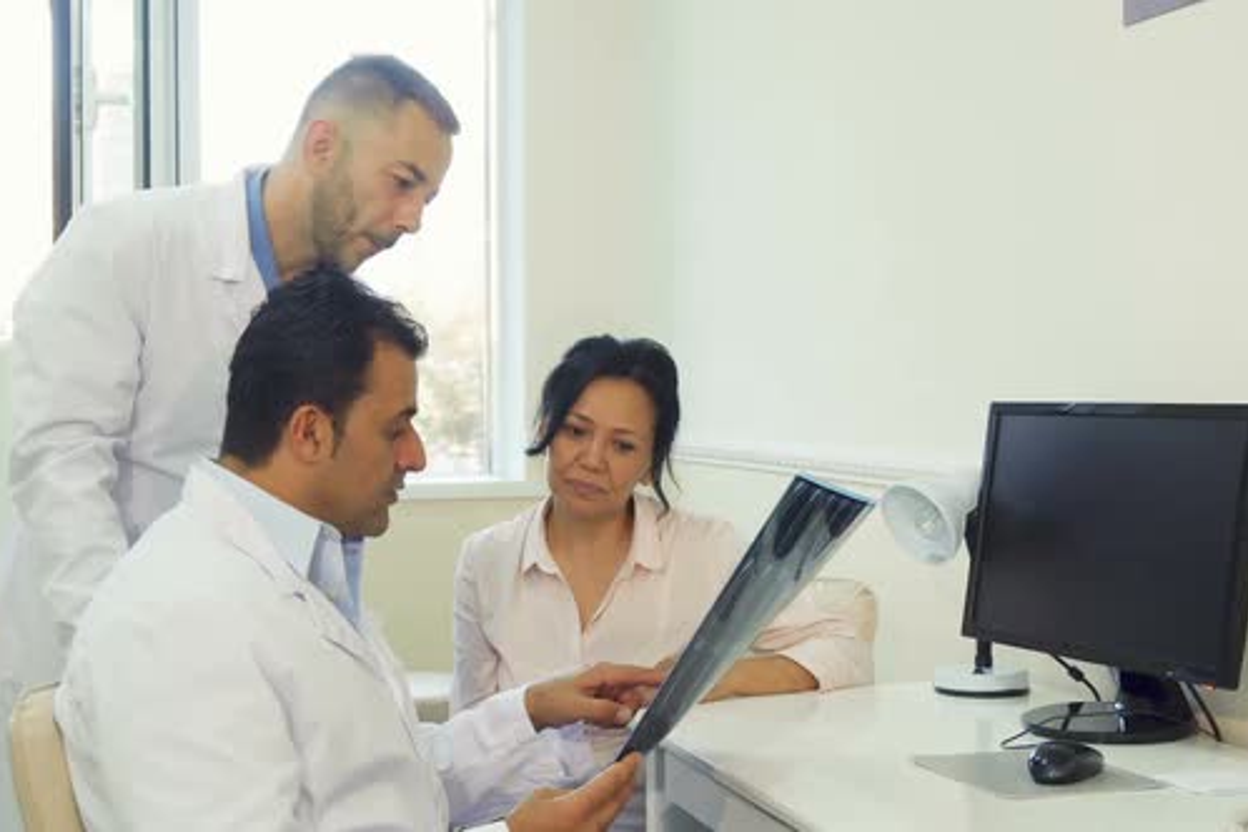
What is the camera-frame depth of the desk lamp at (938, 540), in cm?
207.8
